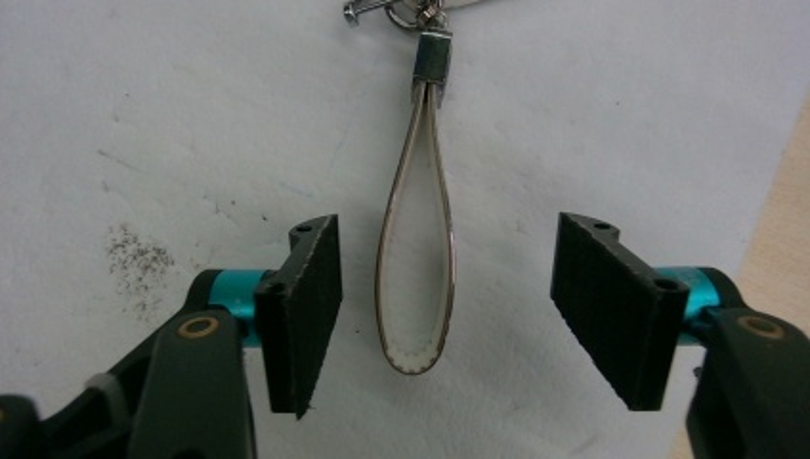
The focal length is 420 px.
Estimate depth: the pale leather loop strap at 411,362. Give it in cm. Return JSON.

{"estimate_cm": 11.6}

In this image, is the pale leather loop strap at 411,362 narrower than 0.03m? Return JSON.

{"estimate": true}

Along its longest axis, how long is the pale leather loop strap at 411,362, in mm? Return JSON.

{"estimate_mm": 82}

